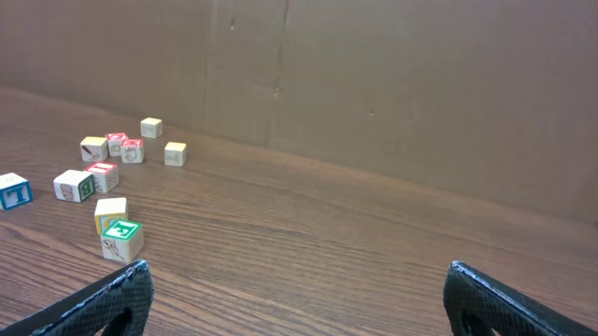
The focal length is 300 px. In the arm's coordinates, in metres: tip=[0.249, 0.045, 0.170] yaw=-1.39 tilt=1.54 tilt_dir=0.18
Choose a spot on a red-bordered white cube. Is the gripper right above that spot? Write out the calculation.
Red-bordered white cube: pixel (105, 171)
Where the gripper would land: below the image
Error right in the image ≈ -0.239 m
Error up in the image ≈ 0.289 m
Image right, in the arm's axes = (cos(yaw), sin(yaw)) = (cos(-1.39), sin(-1.39)) = (0.180, -0.984)
Image up, in the arm's axes = (-sin(yaw), cos(yaw)) = (0.984, 0.180)
Move = error right × image right + error up × image up = -0.239 × (0.180, -0.984) + 0.289 × (0.984, 0.180) = (0.241, 0.287) m
New position = tip + move = (0.249, 0.045) + (0.241, 0.287) = (0.490, 0.332) m
Length of the move = √(0.241² + 0.287²) = 0.375 m
Lined up (within 0.02 m)? 0.375 ≥ 0.02, so no
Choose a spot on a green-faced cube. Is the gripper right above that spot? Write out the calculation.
Green-faced cube: pixel (121, 238)
Where the gripper would land: below the image
Error right in the image ≈ -0.154 m
Error up in the image ≈ 0.168 m
Image right, in the arm's axes = (cos(yaw), sin(yaw)) = (cos(-1.39), sin(-1.39)) = (0.180, -0.984)
Image up, in the arm's axes = (-sin(yaw), cos(yaw)) = (0.984, 0.180)
Move = error right × image right + error up × image up = -0.154 × (0.180, -0.984) + 0.168 × (0.984, 0.180) = (0.138, 0.182) m
New position = tip + move = (0.249, 0.045) + (0.138, 0.182) = (0.387, 0.227) m
Length of the move = √(0.138² + 0.182²) = 0.228 m
Lined up (within 0.02 m)? 0.228 ≥ 0.02, so no
